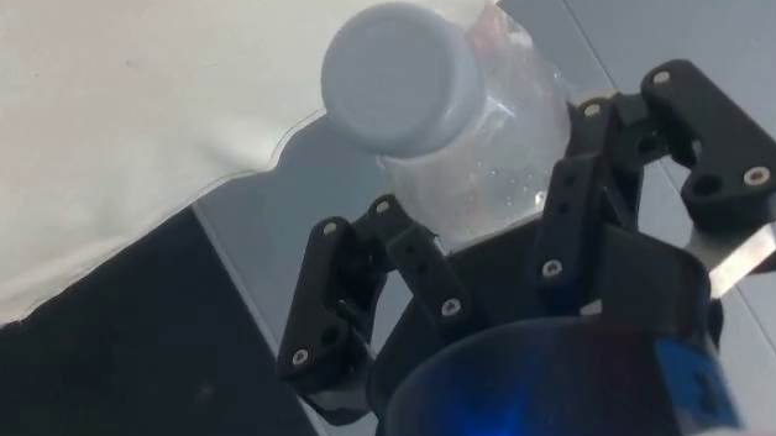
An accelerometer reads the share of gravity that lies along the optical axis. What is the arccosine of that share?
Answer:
86°
